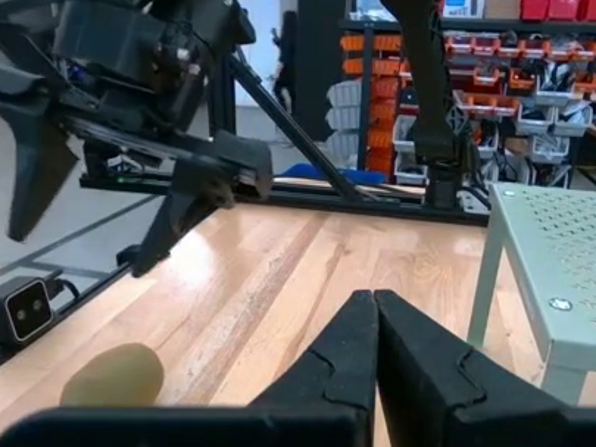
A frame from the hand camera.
Depth estimate for the surface at (119, 237), please.
1: 2.9 meters
2: 1.4 meters
3: 1.0 meters
4: 2.0 meters
-> 1
How far into the scene is the surface at (359, 9), counting from the camera?
1: 1.7 meters
2: 2.8 meters
3: 4.7 meters
4: 7.8 meters
-> 2
does the surface at (49, 243) sit further than 6 meters away from the lens
1: No
2: Yes
-> 1
